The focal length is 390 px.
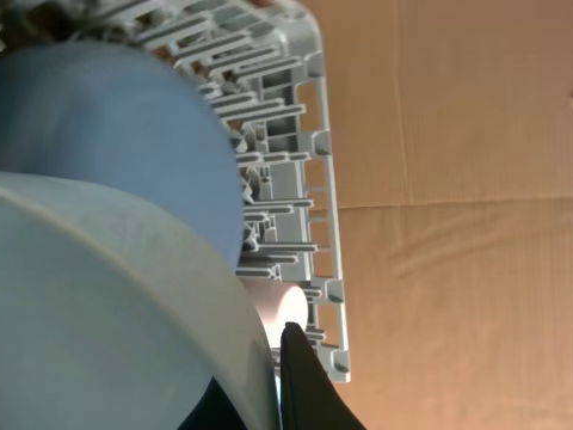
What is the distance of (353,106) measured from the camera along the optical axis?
0.585 m

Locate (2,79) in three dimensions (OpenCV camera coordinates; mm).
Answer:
(-133, -64, 175)

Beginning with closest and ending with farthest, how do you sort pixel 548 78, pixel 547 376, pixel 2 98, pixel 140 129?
pixel 2 98, pixel 140 129, pixel 548 78, pixel 547 376

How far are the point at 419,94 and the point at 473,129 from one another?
0.085 m

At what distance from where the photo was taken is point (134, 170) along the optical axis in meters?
0.200

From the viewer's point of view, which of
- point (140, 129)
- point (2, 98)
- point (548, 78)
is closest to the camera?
point (2, 98)

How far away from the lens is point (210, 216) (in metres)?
0.258

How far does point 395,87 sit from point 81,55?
1.486 ft

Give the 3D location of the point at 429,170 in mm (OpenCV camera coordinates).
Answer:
(198, -62, 548)

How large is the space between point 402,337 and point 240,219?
420 mm

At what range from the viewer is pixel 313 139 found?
19.43 inches

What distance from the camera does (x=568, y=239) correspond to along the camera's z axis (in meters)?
0.482

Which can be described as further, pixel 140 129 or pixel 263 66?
pixel 263 66

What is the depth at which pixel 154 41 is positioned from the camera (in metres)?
0.331

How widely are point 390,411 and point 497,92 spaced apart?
0.499 meters

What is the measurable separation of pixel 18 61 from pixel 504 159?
519 mm

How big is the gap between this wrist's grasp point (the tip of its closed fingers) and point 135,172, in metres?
0.142

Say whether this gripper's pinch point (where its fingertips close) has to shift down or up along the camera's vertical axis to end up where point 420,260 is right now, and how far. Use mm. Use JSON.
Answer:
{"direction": "down", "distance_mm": 33}

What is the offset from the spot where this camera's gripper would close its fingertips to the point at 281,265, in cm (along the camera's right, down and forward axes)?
(-0.3, 3.1, 40.8)

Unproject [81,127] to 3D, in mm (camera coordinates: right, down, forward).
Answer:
(-96, -41, 178)

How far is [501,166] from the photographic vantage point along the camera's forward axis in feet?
1.656

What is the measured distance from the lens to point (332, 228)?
497 millimetres

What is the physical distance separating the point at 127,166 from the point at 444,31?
0.479 m

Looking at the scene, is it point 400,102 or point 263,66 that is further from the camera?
point 400,102

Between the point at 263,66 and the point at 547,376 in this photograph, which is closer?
the point at 263,66

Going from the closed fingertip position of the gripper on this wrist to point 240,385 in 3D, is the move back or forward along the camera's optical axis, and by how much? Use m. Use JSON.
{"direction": "back", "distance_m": 0.031}

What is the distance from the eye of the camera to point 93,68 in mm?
191
